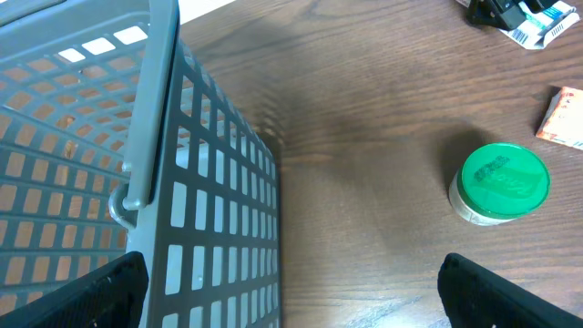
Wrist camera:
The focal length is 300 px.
Q1. What's the approach distance from the fingertips to the green-lidded jar near 501,183?
A1. Approximately 14.8cm

Q2. How big is the gap between the gripper tips and the basket near 138,171?
A2. Approximately 8.1cm

